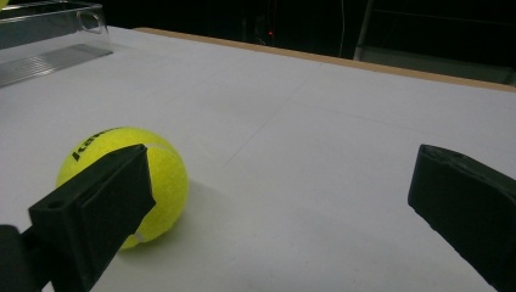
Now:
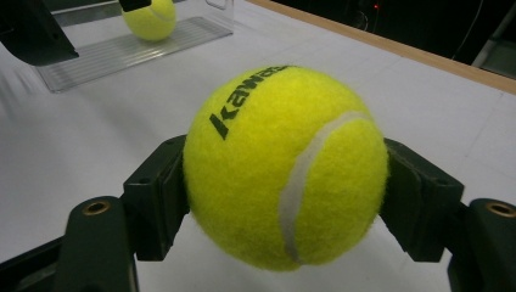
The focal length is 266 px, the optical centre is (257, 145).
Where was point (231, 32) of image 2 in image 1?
[111, 52]
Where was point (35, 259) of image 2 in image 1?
on the gripper
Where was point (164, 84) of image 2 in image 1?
[42, 94]
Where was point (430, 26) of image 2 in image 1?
[314, 42]
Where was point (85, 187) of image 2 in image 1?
out of view
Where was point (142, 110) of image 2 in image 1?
[18, 114]
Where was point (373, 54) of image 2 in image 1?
[234, 52]
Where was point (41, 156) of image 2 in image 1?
out of view
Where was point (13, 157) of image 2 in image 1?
out of view
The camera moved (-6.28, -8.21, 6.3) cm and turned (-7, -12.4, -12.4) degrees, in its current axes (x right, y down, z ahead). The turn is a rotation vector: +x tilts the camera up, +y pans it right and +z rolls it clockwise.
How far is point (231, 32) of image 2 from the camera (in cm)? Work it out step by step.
Match in image 1: (111, 52)
Lens distortion: small
With the camera's turn undone = (111, 52) rotated by (7, 12.4, 12.4) degrees = (198, 0)
Disparity in x = 198 - 231 = -33 px
Pixels from centre = 198 - 257 = -59 px
Depth = (focal length · move right - pixels from centre · move ahead) / disparity = (266 · (-6.28) - (-59) · 6.3) / (-33) = (-1670.48 - (-371.7)) / (-33) = -1298.78 / (-33) = 39.4 cm
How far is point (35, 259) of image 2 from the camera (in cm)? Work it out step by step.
Match in image 1: it moves with the camera, so can't triangulate
Depth by eye ≈ 5.5 cm
